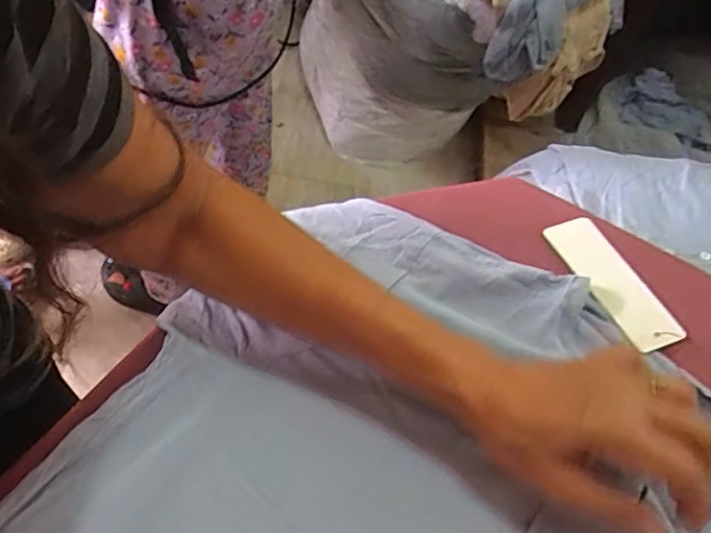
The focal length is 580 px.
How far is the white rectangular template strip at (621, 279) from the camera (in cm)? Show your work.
Opposite edges: (560, 223), (666, 347)
True size ≈ 12.7 cm
Size in pixels = √((666 - 560)² + (347 - 223)²) = 163 px
Distance = focal length · true size / size in pixels = 580 · 12.7 / 163 = 45.2 cm
